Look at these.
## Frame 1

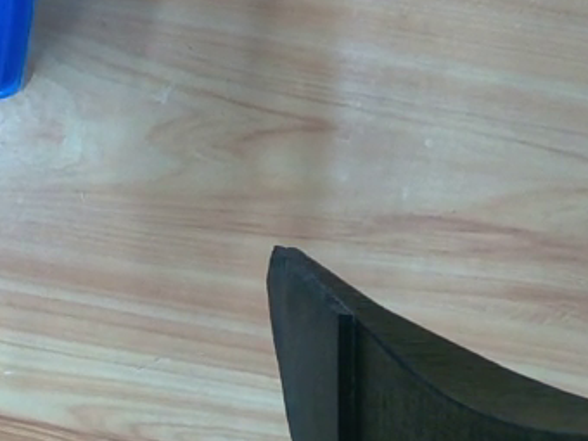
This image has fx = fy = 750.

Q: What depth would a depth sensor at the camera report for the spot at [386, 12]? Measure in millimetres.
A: 211
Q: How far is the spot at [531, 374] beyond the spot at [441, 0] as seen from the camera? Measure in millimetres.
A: 39
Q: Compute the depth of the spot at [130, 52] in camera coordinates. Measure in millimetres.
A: 209
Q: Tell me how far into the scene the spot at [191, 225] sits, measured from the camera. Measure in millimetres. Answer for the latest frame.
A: 227
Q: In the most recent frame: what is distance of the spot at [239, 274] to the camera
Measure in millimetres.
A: 233
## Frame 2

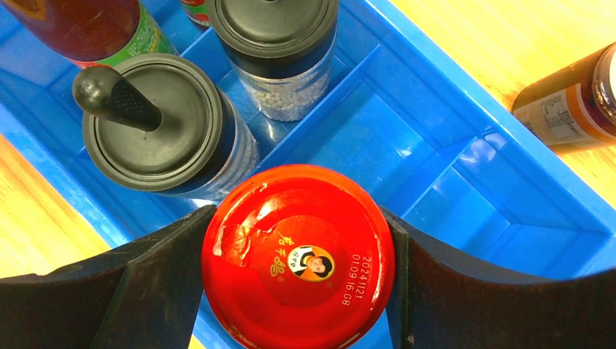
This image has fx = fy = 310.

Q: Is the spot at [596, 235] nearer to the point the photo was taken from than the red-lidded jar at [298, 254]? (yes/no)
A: No
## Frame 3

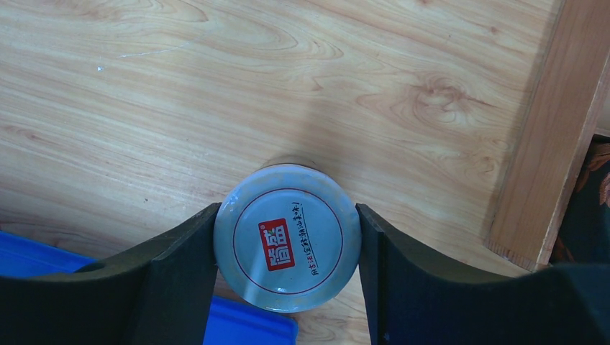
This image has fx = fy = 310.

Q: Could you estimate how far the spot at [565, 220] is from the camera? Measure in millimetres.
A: 173
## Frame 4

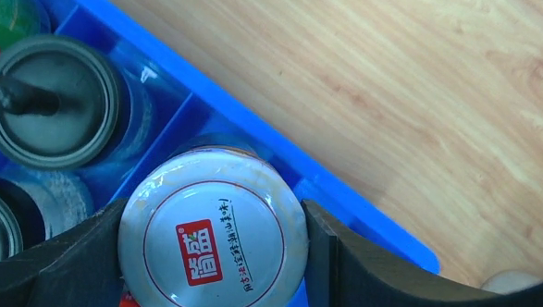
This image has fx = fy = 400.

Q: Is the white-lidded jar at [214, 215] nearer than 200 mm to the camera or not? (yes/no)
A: Yes
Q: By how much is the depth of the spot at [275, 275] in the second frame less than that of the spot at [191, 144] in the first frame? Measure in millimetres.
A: 117
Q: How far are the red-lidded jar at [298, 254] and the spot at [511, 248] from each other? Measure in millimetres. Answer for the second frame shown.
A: 192
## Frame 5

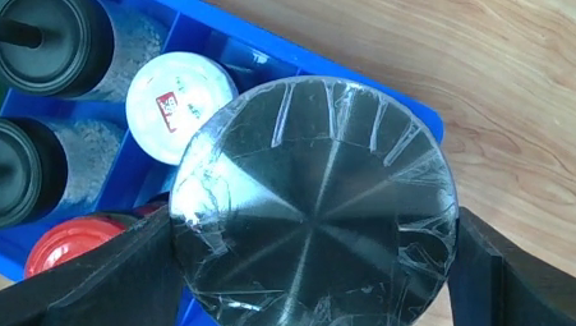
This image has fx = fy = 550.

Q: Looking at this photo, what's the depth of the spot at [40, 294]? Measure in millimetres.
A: 90
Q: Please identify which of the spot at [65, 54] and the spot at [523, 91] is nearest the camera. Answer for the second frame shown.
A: spot at [65, 54]
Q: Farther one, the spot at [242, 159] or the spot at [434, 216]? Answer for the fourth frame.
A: spot at [434, 216]
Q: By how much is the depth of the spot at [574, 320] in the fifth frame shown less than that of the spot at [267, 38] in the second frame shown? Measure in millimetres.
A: 70
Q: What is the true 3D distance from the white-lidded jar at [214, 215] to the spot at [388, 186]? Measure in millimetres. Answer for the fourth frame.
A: 222
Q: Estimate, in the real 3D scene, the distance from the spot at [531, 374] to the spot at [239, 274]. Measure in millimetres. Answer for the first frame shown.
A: 94
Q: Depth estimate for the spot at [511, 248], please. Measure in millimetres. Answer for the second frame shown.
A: 220
